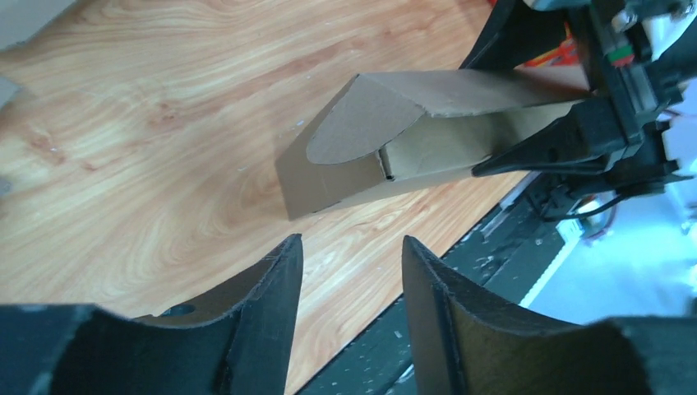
| the spot at [274, 329] camera depth | 0.095 m. |
| the spot at [399, 219] distance from viewpoint | 0.402 m. |
| proximity winner the spot at [21, 79] vs the spot at [591, 39] | The spot at [591, 39]. |
| the spot at [161, 251] observed depth | 0.292 m. |
| the spot at [104, 119] vs the spot at [459, 246] nearer | The spot at [104, 119]. |
| Distance (the spot at [274, 329], the spot at [591, 39]) | 0.161 m. |
| real distance the spot at [161, 251] to the spot at [21, 79] | 0.167 m. |
